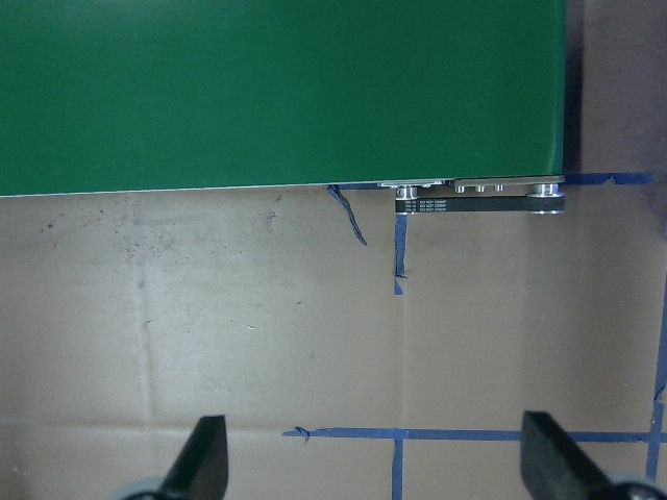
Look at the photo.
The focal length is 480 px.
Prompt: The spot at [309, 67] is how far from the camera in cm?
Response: around 35cm

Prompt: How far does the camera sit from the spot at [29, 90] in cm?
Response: around 37cm

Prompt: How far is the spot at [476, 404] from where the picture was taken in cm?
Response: around 46cm

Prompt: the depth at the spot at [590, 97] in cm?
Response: around 40cm

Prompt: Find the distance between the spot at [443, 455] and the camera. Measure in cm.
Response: around 47cm

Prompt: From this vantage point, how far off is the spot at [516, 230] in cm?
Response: around 43cm

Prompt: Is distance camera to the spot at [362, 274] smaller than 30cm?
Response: no

